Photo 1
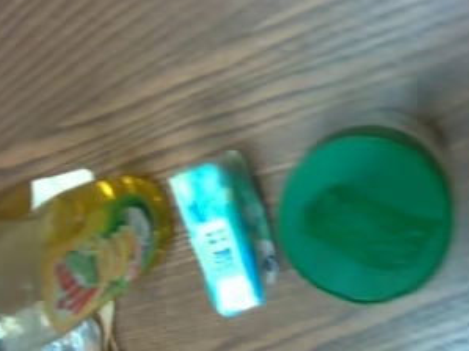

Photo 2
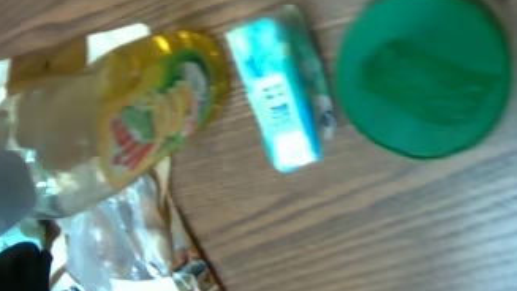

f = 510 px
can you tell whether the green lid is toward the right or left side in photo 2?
right

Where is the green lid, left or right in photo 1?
right

